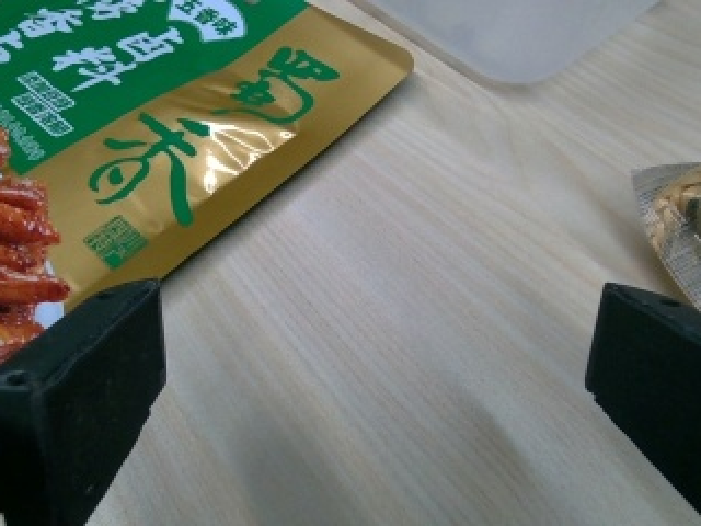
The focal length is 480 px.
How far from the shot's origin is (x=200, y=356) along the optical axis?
0.416 ft

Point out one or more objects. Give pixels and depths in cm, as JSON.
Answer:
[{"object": "snack bag", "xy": [71, 141], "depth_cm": 14.8}]

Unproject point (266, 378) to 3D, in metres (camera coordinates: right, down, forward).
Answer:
(-0.022, 0.030, 0.124)

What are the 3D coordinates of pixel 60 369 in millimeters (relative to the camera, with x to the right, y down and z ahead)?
(-37, 14, 59)

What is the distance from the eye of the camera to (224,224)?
0.144 metres

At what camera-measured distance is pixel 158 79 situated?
0.555ft

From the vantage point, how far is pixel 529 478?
0.114 metres

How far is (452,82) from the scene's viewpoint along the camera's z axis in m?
0.191

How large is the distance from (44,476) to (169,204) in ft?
0.326

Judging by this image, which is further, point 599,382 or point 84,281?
point 84,281

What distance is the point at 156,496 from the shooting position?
4.26 inches

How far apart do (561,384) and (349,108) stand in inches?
4.47

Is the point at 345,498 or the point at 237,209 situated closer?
the point at 345,498

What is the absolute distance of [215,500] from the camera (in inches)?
4.27

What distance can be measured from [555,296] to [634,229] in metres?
0.040

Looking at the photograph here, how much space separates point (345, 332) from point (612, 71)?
0.160 meters

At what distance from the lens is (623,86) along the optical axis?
194 mm

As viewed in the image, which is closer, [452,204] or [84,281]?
[84,281]
